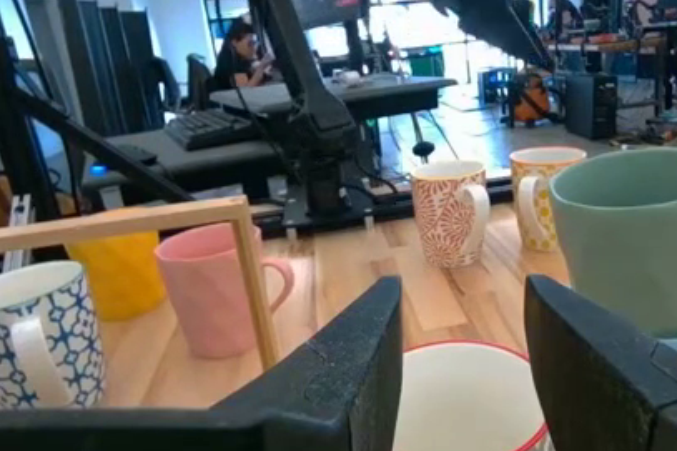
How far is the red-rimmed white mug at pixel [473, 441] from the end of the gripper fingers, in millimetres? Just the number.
116
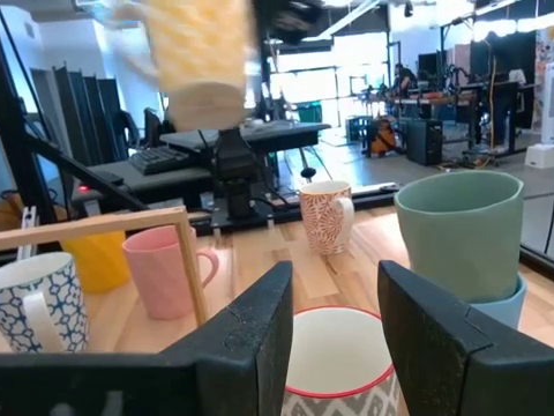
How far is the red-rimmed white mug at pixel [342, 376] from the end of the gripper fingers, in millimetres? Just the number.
116
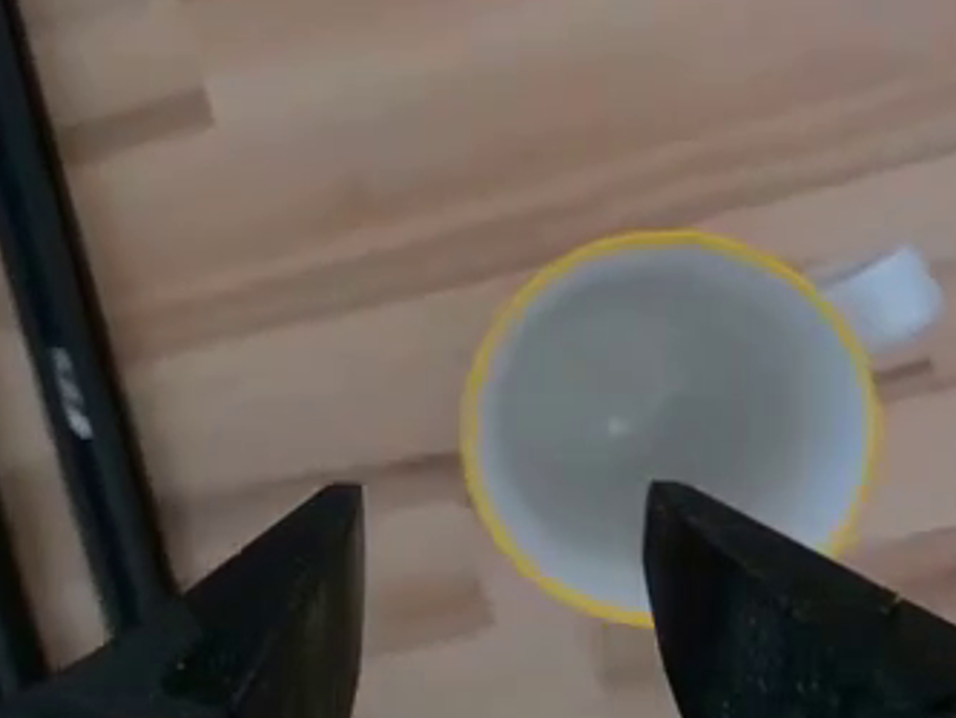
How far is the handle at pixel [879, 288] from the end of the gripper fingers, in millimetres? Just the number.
133
